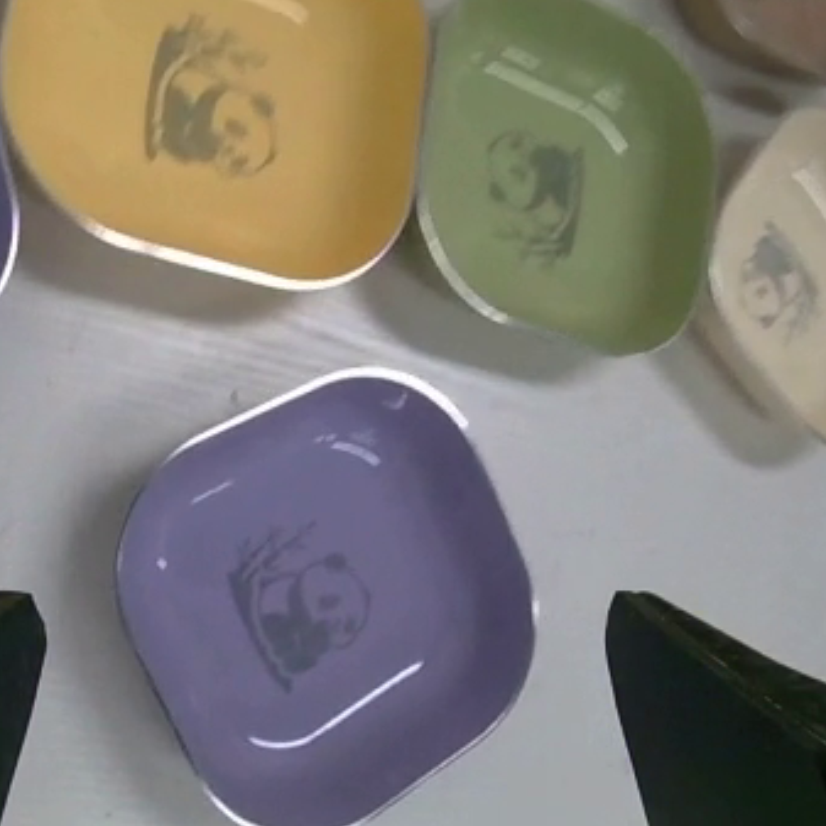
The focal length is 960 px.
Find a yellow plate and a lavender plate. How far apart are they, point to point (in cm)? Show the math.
Yellow plate: pixel (212, 74), depth ~ 34.1 cm
Lavender plate: pixel (327, 584), depth ~ 35.7 cm
Gap in the image plane ~ 18.8 cm
Depth gap = 35.7 - 34.1 = 1.6 cm
Straight-line distance = sqrt(gap in the image plane**2 + depth gap**2) = sqrt(18.8**2 + 1.6**2) = 18.9 cm
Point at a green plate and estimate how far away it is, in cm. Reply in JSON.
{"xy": [564, 204], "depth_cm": 41.4}
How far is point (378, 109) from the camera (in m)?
0.351
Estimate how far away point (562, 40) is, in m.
0.401
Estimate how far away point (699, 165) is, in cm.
41.4
